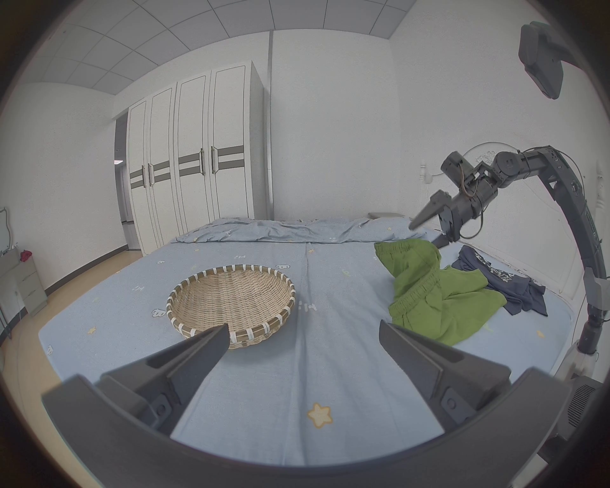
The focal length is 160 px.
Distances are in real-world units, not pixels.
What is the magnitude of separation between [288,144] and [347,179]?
78.1cm

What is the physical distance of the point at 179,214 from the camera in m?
1.386

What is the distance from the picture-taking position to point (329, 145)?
167.0 centimetres

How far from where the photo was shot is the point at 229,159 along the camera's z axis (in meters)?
1.239

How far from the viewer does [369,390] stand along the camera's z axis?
19.2 centimetres

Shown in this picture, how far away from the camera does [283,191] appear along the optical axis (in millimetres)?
1837

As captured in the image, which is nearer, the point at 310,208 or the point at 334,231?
the point at 334,231

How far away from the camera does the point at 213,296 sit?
40.1 cm

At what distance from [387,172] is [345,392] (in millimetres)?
2110

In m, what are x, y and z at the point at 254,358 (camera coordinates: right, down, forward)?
(-0.090, 0.206, 0.253)

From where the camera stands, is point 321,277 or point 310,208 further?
point 310,208

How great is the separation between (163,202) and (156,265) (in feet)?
3.858

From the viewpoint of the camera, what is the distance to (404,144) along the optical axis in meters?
1.520

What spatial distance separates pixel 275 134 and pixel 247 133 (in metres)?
0.564

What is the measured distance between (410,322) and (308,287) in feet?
0.942

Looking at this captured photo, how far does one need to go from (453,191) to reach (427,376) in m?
1.413

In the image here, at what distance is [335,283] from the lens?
0.497 meters

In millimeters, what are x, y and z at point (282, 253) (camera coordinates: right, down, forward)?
(-100, 38, 740)

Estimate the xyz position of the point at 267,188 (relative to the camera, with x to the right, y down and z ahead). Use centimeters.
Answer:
(-43.1, -63.5, 180.4)

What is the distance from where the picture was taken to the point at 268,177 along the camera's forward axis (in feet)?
5.777

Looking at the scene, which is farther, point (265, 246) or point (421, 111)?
point (421, 111)

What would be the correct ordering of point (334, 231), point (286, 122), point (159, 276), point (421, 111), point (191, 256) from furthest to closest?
1. point (286, 122)
2. point (421, 111)
3. point (334, 231)
4. point (191, 256)
5. point (159, 276)

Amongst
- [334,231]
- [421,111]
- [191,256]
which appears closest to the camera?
[191,256]
